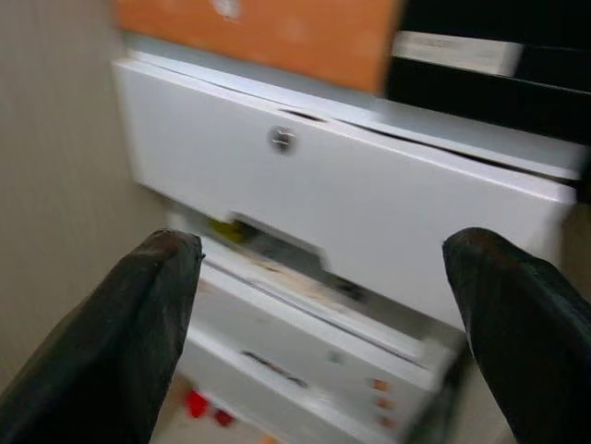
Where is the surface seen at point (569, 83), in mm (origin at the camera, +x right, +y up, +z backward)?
(158, 79, -217)

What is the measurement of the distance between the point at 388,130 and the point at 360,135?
2.1 centimetres

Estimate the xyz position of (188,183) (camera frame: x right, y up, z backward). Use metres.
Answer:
(-0.118, 0.041, -0.416)

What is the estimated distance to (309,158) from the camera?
318 millimetres

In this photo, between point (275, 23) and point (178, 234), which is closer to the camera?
point (178, 234)

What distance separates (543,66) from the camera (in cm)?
21.8

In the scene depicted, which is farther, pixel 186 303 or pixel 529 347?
pixel 186 303

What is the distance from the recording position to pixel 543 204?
243 mm

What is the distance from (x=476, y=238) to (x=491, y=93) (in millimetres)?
190

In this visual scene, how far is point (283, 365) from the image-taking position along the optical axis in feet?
1.808

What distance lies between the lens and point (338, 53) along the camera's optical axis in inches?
10.98

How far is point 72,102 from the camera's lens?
0.348 metres

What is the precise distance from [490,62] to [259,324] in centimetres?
41.2

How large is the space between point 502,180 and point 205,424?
0.814 m

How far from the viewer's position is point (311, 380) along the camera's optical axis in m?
0.532

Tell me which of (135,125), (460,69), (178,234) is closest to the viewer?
(178,234)

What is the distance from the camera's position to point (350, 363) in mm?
464

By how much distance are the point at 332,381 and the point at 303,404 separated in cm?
9.5

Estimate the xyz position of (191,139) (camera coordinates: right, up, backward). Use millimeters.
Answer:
(-104, 81, -377)

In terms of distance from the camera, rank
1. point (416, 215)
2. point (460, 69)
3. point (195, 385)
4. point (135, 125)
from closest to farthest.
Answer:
point (460, 69) < point (416, 215) < point (135, 125) < point (195, 385)

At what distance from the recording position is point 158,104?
1.235 feet

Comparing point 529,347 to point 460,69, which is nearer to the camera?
point 529,347

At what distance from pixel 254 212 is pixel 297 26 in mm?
177
